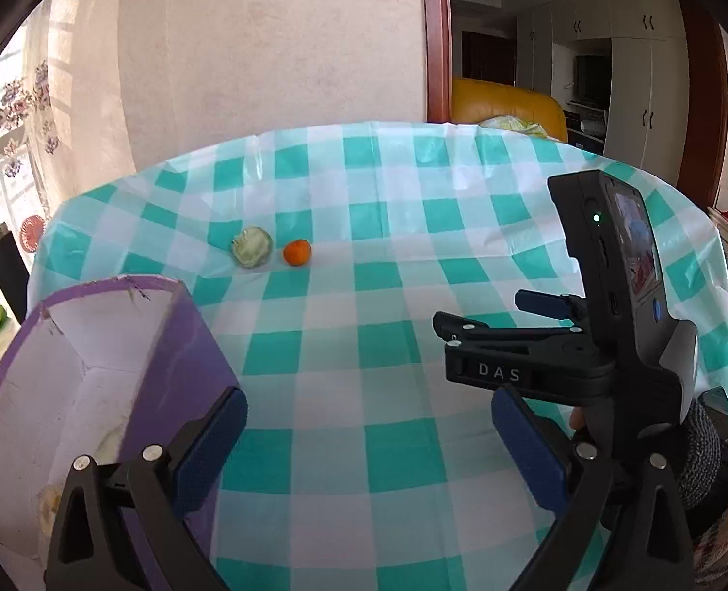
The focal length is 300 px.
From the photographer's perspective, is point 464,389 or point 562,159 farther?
point 562,159

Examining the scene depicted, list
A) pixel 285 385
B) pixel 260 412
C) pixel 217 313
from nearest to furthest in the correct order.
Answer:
pixel 260 412
pixel 285 385
pixel 217 313

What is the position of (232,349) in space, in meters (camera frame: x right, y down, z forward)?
(-0.138, 0.056, 0.289)

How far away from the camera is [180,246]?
1.159ft

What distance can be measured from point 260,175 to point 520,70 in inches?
160.38

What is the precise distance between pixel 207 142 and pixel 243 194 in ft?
1.834

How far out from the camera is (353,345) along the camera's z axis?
28.7cm

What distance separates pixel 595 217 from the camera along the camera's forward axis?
9.3cm

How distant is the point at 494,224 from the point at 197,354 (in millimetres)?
425

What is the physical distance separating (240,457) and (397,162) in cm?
44.0

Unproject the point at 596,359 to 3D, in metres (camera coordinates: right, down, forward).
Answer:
(0.097, 0.026, 0.095)

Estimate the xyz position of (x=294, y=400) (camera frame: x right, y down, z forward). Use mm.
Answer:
(-60, 89, 241)

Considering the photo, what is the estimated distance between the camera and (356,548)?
0.470 feet

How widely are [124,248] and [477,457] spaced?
1.439 feet

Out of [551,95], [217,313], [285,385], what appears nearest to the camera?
[285,385]

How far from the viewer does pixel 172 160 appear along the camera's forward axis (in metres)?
0.432

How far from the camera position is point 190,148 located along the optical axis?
0.777 m

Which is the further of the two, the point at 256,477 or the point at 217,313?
the point at 217,313

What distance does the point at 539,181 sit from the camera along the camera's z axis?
42.0 cm

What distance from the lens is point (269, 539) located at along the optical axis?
146mm

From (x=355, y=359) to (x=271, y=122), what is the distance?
0.780 m

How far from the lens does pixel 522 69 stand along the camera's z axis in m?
2.547

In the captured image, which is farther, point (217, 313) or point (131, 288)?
point (217, 313)
